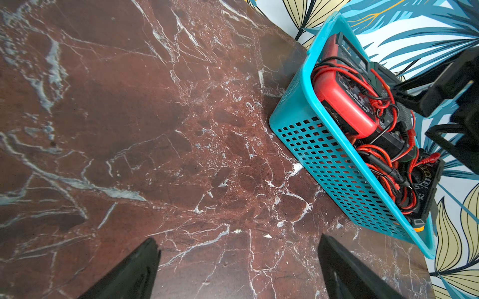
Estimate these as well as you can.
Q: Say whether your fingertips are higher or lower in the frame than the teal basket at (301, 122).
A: Lower
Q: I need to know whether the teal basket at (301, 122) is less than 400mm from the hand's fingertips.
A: Yep
